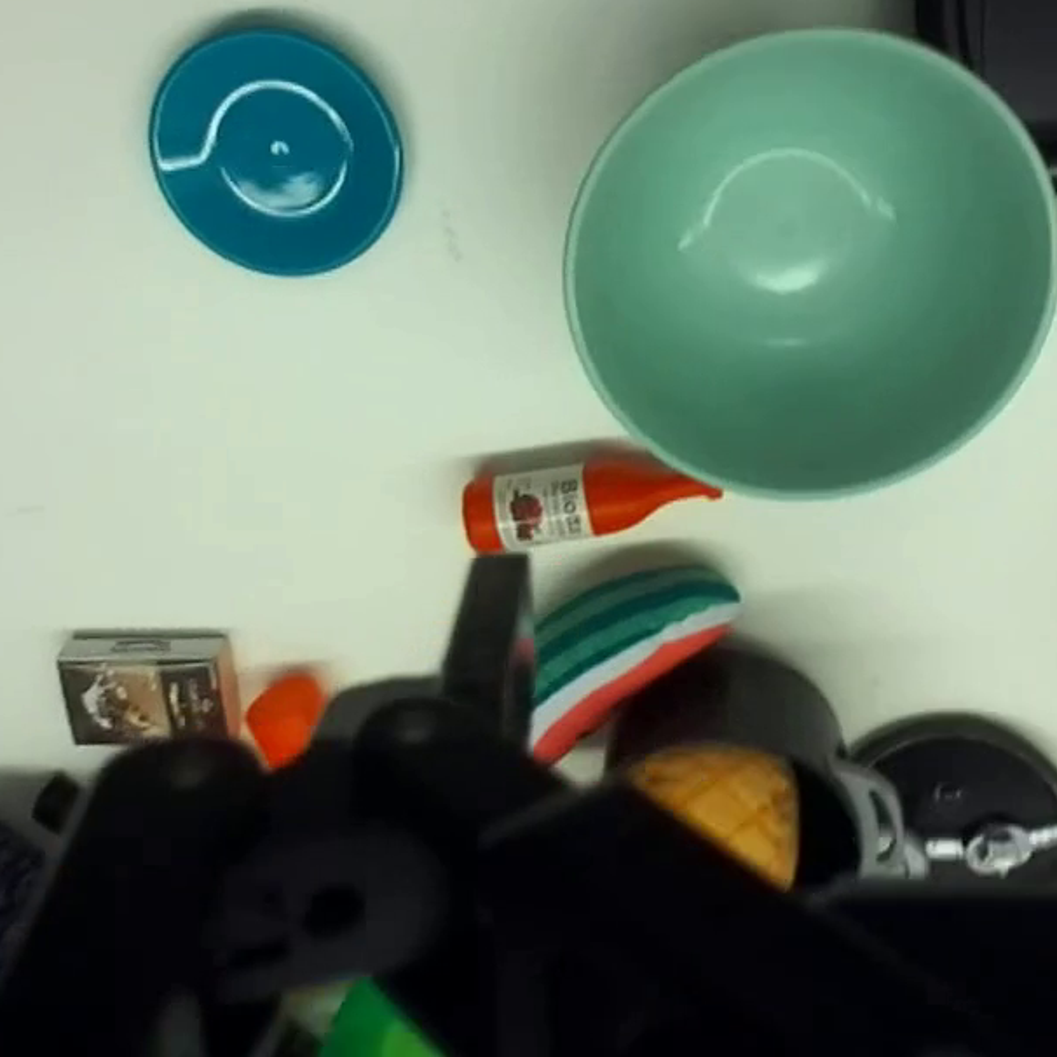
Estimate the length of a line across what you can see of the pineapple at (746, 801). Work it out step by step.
True size ≈ 7.0 cm
Edge pixels: (665, 749), (801, 836)
Size in pixels = √((801 - 665)² + (836 - 749)²) = 161 px
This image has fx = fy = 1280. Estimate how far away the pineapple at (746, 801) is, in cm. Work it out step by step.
Distance from the camera = focal length · true size / size in pixels = 1280 · 7.0 / 161 = 55.7 cm
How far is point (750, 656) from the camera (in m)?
0.584
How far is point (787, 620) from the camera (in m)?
0.586
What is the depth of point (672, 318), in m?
0.498
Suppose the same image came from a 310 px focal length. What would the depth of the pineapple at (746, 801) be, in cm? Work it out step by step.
Distance from the camera = focal length · true size / size in pixels = 310 · 7.0 / 161 = 13.5 cm
